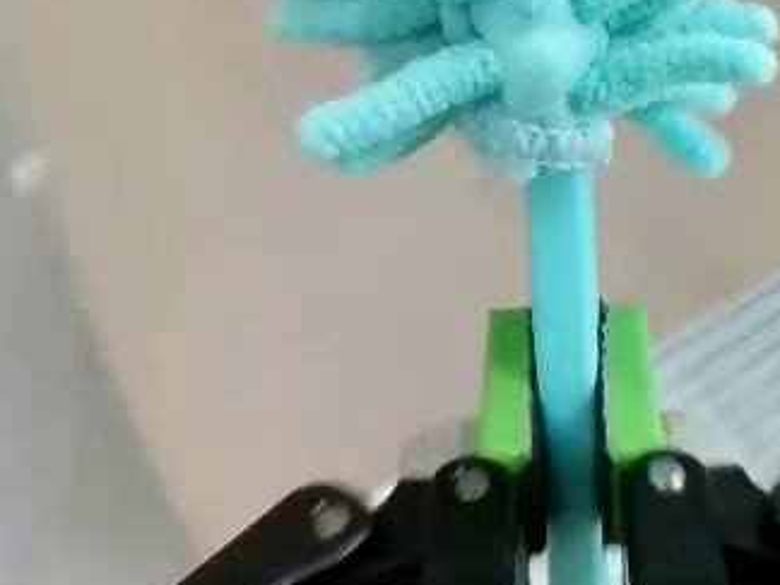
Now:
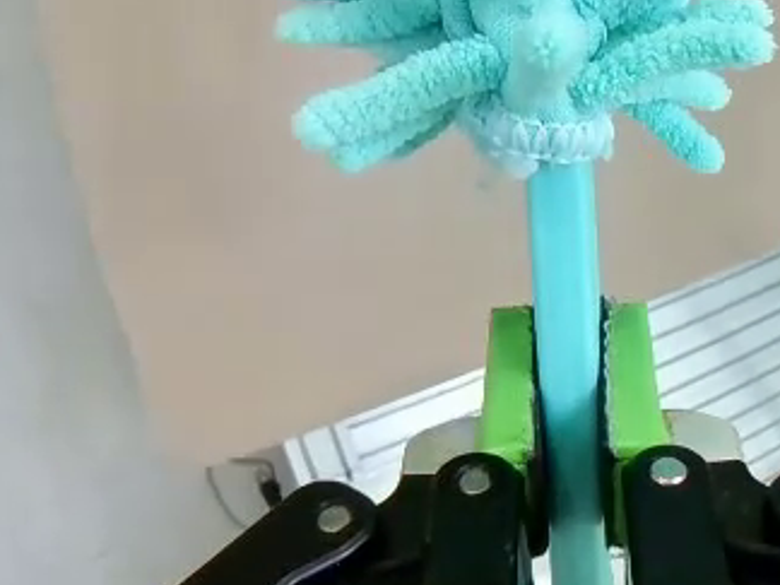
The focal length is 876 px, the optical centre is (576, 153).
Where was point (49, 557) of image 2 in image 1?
out of view
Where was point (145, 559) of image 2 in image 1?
out of view
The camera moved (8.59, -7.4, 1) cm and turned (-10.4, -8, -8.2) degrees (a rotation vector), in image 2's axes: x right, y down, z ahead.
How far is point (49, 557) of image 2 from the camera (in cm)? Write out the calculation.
Same point in image 1: out of view, so can't triangulate
Depth ~ 117.3 cm
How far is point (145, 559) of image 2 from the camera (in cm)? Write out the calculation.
Same point in image 1: out of view, so can't triangulate
Depth ~ 124.5 cm
